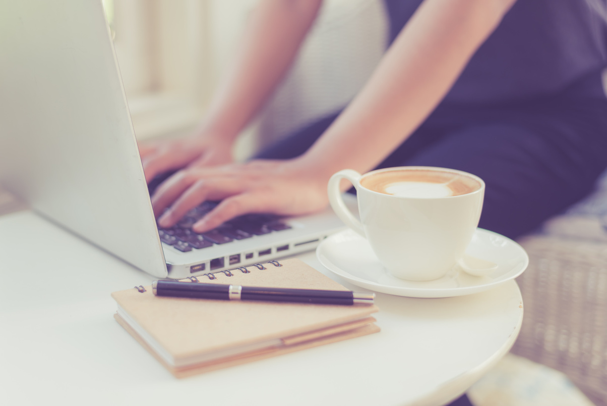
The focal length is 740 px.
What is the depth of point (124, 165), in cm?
48.1
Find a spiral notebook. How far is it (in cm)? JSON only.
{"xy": [239, 320], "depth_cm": 43.3}
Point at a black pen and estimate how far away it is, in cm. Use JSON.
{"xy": [257, 293], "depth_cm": 45.5}
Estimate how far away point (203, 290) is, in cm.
45.7
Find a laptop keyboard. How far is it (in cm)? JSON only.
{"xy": [220, 233], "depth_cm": 59.9}
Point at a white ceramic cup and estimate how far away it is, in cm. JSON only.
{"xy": [411, 223], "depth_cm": 48.0}
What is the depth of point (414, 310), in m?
0.49
